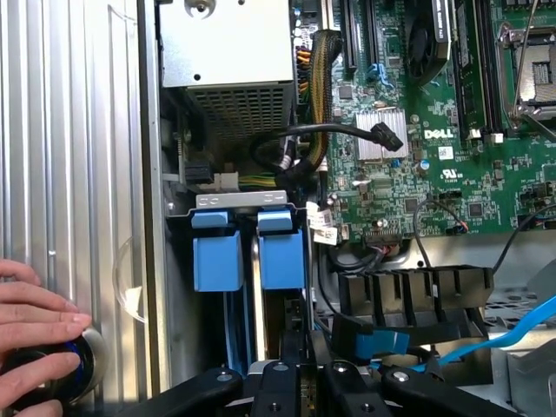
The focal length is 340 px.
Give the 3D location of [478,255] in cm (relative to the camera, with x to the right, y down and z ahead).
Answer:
(19.1, 4.1, 32.3)

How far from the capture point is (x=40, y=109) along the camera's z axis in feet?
1.107

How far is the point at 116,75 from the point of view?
339 mm

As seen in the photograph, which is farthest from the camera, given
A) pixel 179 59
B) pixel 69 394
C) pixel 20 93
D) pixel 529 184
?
pixel 20 93

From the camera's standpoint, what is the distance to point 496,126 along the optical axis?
30.6 centimetres

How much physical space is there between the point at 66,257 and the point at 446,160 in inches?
14.63

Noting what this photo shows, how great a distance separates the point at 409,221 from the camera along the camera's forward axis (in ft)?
1.010

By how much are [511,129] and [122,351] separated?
1.376 ft

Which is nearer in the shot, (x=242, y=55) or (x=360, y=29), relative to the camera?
(x=242, y=55)

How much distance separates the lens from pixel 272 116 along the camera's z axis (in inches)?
8.21

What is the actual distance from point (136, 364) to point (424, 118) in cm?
35.4

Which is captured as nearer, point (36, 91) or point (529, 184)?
point (529, 184)

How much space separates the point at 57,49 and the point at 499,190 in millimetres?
450

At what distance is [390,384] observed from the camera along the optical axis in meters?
0.096

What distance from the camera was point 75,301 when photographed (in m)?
0.325

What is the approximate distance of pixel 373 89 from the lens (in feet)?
1.032

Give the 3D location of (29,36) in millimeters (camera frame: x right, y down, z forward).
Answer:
(-250, -177, 341)

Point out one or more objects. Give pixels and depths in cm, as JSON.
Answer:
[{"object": "disk", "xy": [283, 252], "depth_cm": 16.7}]
